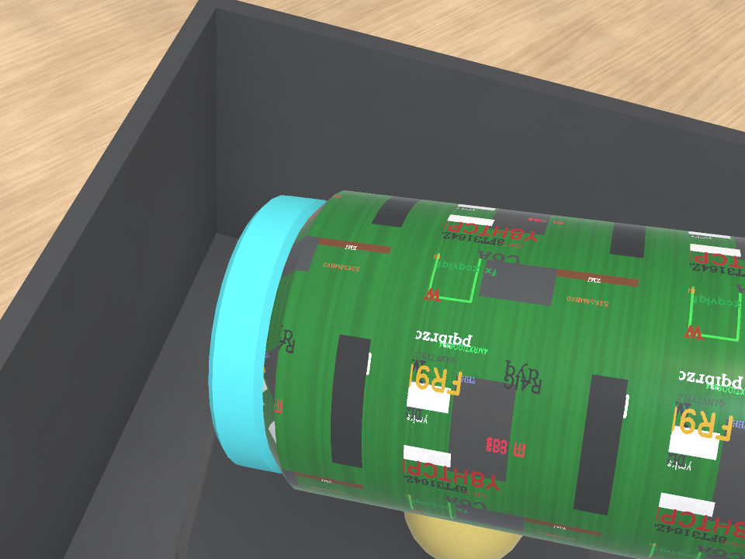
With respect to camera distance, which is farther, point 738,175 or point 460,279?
point 738,175

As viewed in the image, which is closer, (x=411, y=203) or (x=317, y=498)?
(x=411, y=203)

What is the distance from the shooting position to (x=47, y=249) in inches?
9.70

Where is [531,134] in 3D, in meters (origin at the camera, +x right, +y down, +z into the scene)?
(0.055, -0.050, 0.327)

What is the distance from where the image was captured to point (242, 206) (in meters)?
0.391

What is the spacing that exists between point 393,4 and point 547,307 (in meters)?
0.358

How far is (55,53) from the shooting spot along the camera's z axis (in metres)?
0.470

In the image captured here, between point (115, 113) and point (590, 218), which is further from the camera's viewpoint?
point (115, 113)

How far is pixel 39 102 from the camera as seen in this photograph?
44.8cm

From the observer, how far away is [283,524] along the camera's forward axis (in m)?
0.289

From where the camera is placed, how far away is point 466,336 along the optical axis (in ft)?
0.706

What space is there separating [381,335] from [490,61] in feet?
1.070

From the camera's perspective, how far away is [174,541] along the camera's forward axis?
1.058 ft

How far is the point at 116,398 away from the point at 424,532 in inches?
4.63

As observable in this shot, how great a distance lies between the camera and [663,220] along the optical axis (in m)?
0.342

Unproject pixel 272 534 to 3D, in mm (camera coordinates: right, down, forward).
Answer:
(-30, 78, 286)

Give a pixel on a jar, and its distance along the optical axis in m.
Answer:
[491, 369], 0.213 m

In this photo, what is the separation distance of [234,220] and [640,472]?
236 mm
